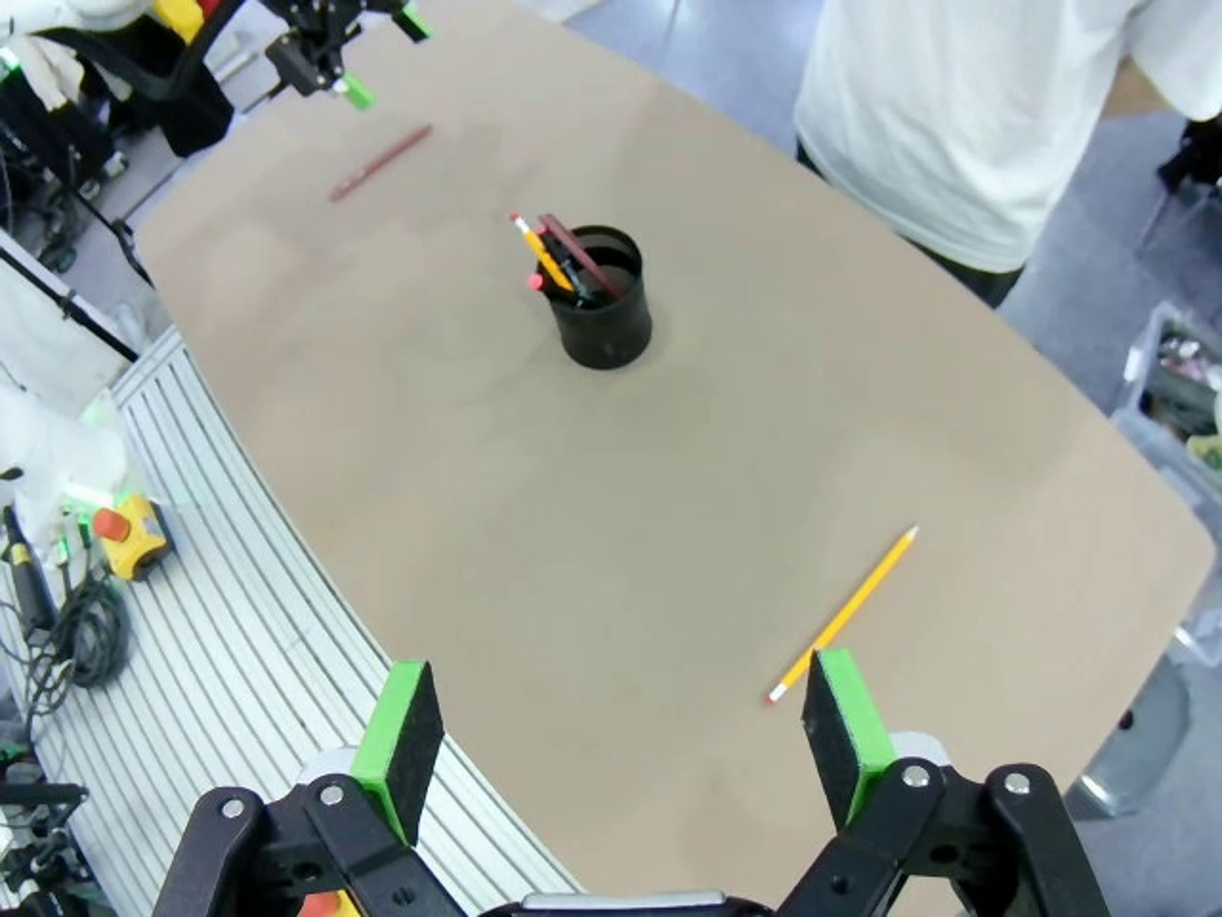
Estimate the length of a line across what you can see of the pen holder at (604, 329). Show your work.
Actual size ≈ 11.9 cm
Edges: (583, 228), (608, 367)
Size in the image = √((608 − 583)² + (367 − 228)²) = 141 px
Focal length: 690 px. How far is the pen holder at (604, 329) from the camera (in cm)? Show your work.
Depth = focal length × actual size / size in the image = 690 × 11.9 / 141 = 58.2 cm
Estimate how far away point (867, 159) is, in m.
0.694
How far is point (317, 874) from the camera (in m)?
0.092
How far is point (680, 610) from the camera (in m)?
0.527
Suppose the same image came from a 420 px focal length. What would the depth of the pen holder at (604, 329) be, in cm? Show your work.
Depth = focal length × actual size / size in the image = 420 × 11.9 / 141 = 35.4 cm
